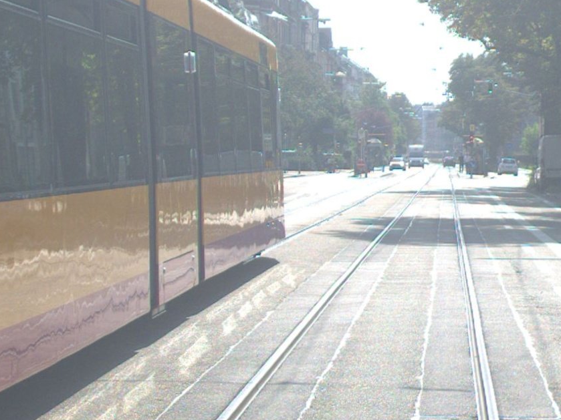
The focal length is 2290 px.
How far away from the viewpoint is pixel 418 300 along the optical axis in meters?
22.9

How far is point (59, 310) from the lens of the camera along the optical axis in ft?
41.1

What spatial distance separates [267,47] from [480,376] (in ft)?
37.6

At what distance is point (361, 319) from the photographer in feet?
65.8

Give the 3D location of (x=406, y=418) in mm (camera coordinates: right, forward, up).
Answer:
(706, 12782, -1160)

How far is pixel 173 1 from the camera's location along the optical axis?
1813 cm

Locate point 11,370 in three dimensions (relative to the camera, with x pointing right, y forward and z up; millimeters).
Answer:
(-1335, 11472, -796)

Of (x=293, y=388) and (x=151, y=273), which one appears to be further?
(x=151, y=273)

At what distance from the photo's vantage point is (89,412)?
13.1 m

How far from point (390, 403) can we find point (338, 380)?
4.69 ft

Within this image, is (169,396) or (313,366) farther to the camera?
(313,366)

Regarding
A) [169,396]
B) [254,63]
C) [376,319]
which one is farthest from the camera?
[254,63]

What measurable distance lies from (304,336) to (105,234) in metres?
4.75

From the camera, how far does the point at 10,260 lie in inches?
444

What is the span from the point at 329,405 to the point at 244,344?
4143 mm

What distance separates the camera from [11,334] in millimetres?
11394

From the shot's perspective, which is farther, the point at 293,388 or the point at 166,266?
the point at 166,266

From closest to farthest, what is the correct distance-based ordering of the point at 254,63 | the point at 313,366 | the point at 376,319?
1. the point at 313,366
2. the point at 376,319
3. the point at 254,63

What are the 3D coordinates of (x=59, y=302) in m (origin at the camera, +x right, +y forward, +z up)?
(-1.20, 12.52, -0.50)

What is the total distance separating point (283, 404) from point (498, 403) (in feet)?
4.24

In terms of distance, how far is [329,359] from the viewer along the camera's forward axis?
16.4 meters

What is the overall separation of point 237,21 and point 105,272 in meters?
9.08

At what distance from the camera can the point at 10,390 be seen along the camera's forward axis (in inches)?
456
